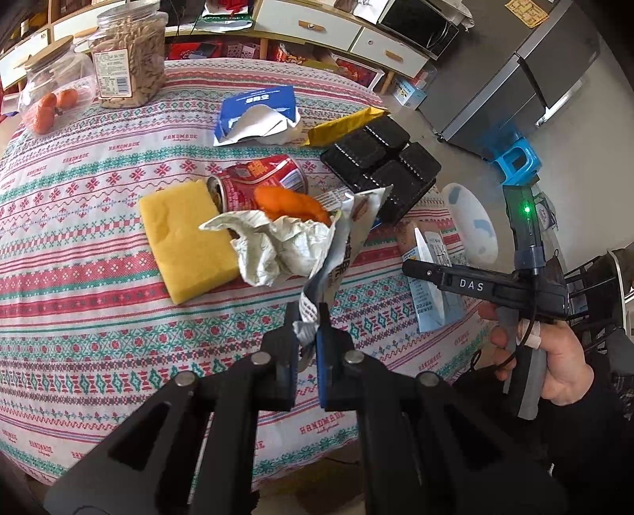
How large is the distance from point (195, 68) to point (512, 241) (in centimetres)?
178.6

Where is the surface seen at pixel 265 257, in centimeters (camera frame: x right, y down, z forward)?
(-2.7, 0.5, 15.8)

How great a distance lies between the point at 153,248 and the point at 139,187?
9.2 cm

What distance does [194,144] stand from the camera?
237 mm

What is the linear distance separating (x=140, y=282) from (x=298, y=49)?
1.293m

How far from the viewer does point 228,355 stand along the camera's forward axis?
169 millimetres

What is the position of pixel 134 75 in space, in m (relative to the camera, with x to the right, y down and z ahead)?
(-0.214, -0.217, 0.185)

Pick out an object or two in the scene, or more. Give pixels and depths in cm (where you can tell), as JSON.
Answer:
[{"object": "blue tissue pack", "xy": [258, 115], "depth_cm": 24.2}, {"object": "red can", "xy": [261, 180]}, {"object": "yellow sponge", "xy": [186, 237], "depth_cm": 16.5}, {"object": "patterned tablecloth", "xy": [99, 246], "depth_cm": 16.1}, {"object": "black plastic tray", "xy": [380, 166], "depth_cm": 24.2}, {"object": "blue stool", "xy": [515, 158]}]

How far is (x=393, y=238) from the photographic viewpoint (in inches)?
11.21

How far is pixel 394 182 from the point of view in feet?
0.768

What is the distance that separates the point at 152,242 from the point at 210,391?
13.2 cm

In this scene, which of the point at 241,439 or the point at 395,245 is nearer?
the point at 241,439

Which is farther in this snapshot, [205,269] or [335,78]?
[335,78]

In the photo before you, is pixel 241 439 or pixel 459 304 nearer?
pixel 241 439

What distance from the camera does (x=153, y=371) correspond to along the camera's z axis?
14.1cm

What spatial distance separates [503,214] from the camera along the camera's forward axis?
1.253 m

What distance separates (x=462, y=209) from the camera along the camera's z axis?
49.1 centimetres

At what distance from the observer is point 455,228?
36.2 cm
